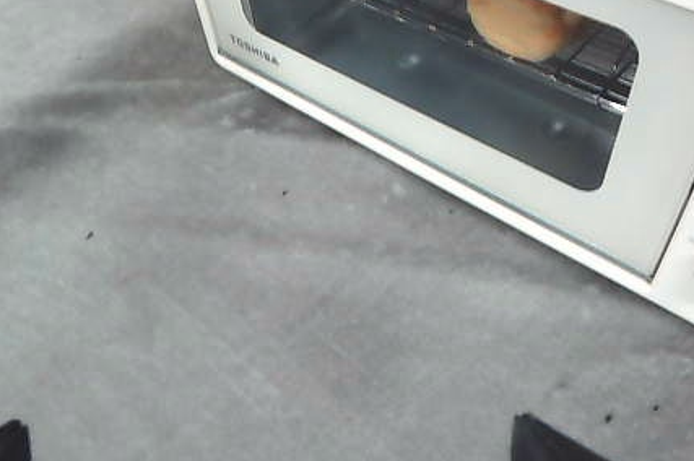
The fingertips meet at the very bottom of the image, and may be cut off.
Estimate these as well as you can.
In image terms, is the oven at <647, 122> left of the end effector?
Answer: No
How far forward of the tool tip is the oven at <647, 122>, along the tool axis? Reply in plain English.
Answer: 6.8 inches.
For the hand to aim right at the oven at <647, 122>, up or down according to its camera? Reply in plain English.
Answer: Shift up, then it points at the oven at <647, 122>.
